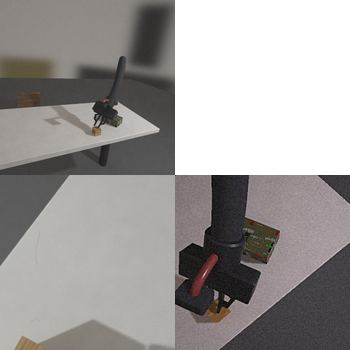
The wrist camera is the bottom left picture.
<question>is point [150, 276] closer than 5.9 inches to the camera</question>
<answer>no</answer>
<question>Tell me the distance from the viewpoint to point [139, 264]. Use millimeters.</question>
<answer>Depth: 221 millimeters.</answer>
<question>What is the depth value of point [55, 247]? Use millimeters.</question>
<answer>214 millimeters, roughly.</answer>
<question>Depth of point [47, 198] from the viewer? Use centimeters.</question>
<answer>Roughly 122.6 centimeters from the viewpoint.</answer>
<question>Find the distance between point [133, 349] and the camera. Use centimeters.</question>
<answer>18.5 centimeters or so.</answer>
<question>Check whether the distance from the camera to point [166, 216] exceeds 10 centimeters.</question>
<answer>yes</answer>
